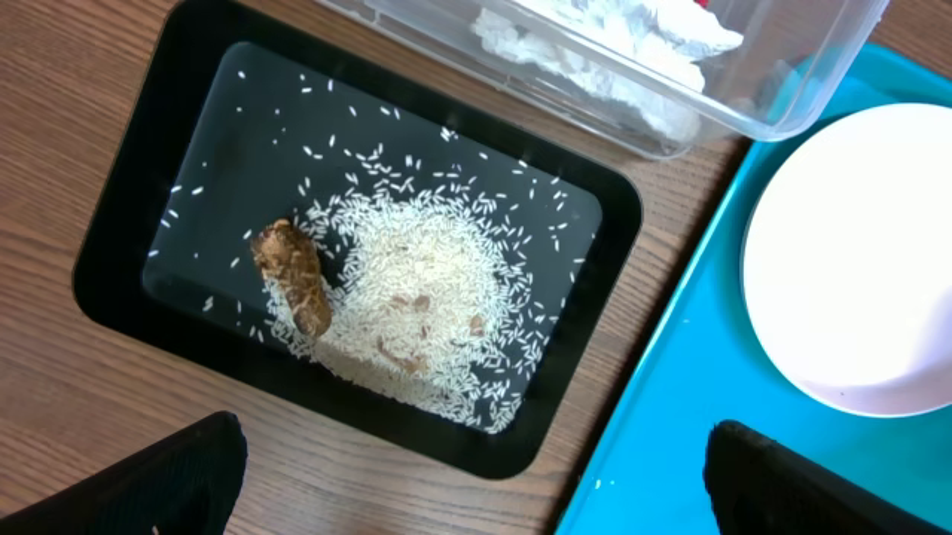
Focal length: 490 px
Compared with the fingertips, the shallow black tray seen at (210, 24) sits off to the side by 145 millimeters to the left.
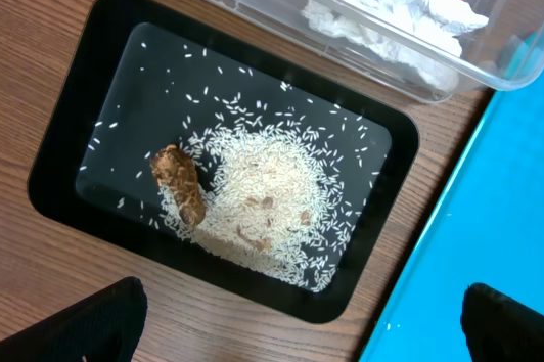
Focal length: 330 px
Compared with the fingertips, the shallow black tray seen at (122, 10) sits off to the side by 145 millimeters to the left.
